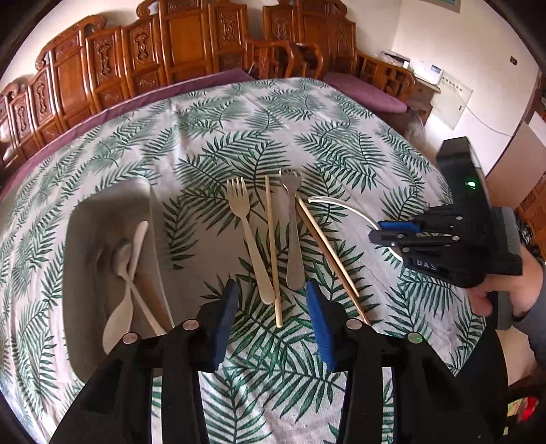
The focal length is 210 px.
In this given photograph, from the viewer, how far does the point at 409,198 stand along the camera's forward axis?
289mm

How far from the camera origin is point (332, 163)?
31.2cm

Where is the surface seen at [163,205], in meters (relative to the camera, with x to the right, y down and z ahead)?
(-0.142, -0.035, 0.245)

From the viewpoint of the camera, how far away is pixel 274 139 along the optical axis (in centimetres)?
33.6

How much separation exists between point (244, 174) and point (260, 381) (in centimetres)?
25.0

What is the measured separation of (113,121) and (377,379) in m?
0.68

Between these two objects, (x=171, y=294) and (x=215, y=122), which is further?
(x=215, y=122)

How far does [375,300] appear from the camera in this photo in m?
0.20

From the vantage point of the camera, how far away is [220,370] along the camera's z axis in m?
0.15

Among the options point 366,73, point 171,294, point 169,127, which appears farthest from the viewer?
point 366,73

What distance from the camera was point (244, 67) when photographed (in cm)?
91.2

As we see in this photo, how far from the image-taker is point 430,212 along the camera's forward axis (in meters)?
0.19

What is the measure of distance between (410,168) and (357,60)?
133.6 centimetres

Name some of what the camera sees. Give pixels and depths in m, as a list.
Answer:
- grey tray (102, 212): 0.203 m
- chopstick (271, 239): 0.227 m
- beige fork (251, 239): 0.221 m
- metal fork (294, 239): 0.226 m

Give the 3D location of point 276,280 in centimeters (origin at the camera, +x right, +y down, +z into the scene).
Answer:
(0.4, 4.6, 20.0)

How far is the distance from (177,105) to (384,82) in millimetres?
1267

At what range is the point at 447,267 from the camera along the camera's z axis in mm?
117

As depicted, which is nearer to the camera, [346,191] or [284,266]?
[284,266]
